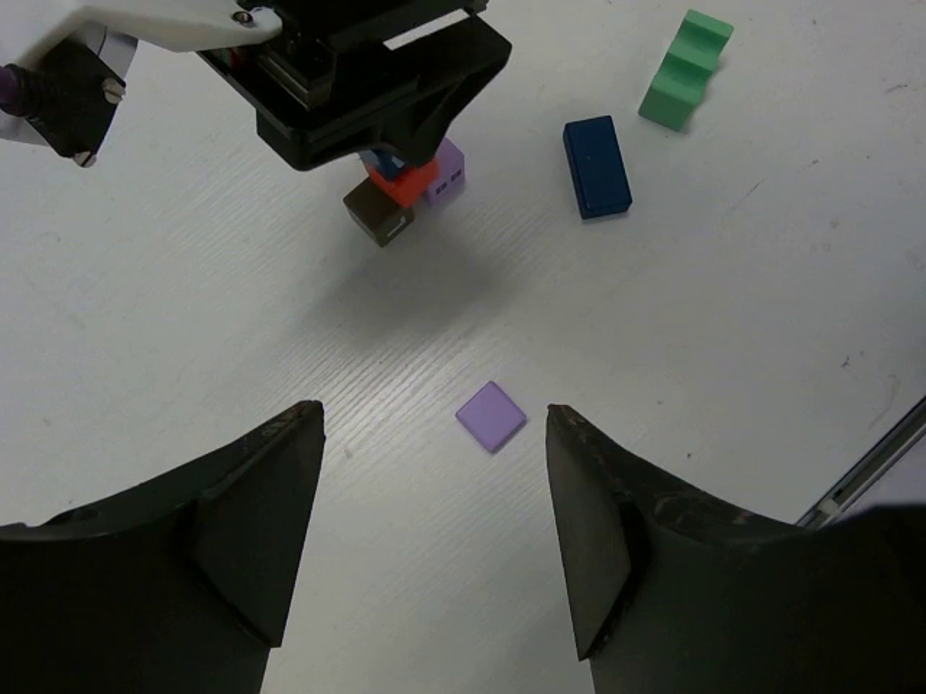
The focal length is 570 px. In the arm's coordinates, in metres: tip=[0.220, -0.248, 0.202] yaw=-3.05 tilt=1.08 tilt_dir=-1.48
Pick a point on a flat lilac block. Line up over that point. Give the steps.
Flat lilac block: at (492, 417)
Going straight down, the gripper lands at: (448, 444)
Offset right in the picture ≈ 0.025 m
Offset up in the picture ≈ 0.015 m
Picture right, in the arm's axes = (cos(yaw), sin(yaw)) = (cos(-3.05), sin(-3.05)) = (-0.996, -0.091)
Picture up, in the arm's axes = (-sin(yaw), cos(yaw)) = (0.091, -0.996)
Move = offset right * picture right + offset up * picture up = 0.025 * (-0.996, -0.091) + 0.015 * (0.091, -0.996) = (-0.024, -0.017) m
Goal = tip + move = (0.220, -0.248) + (-0.024, -0.017) = (0.196, -0.265) m
Distance to move = sqrt((-0.024)^2 + (-0.017)^2) = 0.029 m
Already lined up (within 0.02 m)? 0.029 >= 0.02, so no
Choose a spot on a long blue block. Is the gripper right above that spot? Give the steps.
Long blue block: at (598, 166)
Going straight down, the gripper lands at: (448, 444)
Offset right in the picture ≈ 0.092 m
Offset up in the picture ≈ 0.166 m
Picture right, in the arm's axes = (cos(yaw), sin(yaw)) = (cos(-3.05), sin(-3.05)) = (-0.996, -0.091)
Picture up, in the arm's axes = (-sin(yaw), cos(yaw)) = (0.091, -0.996)
Move = offset right * picture right + offset up * picture up = 0.092 * (-0.996, -0.091) + 0.166 * (0.091, -0.996) = (-0.077, -0.174) m
Goal = tip + move = (0.220, -0.248) + (-0.077, -0.174) = (0.143, -0.422) m
Distance to move = sqrt((-0.077)^2 + (-0.174)^2) = 0.190 m
Lined up (within 0.02 m)? 0.190 >= 0.02, so no
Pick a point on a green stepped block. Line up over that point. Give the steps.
Green stepped block: at (687, 70)
Going straight down, the gripper lands at: (448, 444)
Offset right in the picture ≈ 0.146 m
Offset up in the picture ≈ 0.224 m
Picture right, in the arm's axes = (cos(yaw), sin(yaw)) = (cos(-3.05), sin(-3.05)) = (-0.996, -0.091)
Picture up, in the arm's axes = (-sin(yaw), cos(yaw)) = (0.091, -0.996)
Move = offset right * picture right + offset up * picture up = 0.146 * (-0.996, -0.091) + 0.224 * (0.091, -0.996) = (-0.125, -0.236) m
Goal = tip + move = (0.220, -0.248) + (-0.125, -0.236) = (0.095, -0.484) m
Distance to move = sqrt((-0.125)^2 + (-0.236)^2) = 0.267 m
Already lined up (within 0.02 m)? 0.267 >= 0.02, so no
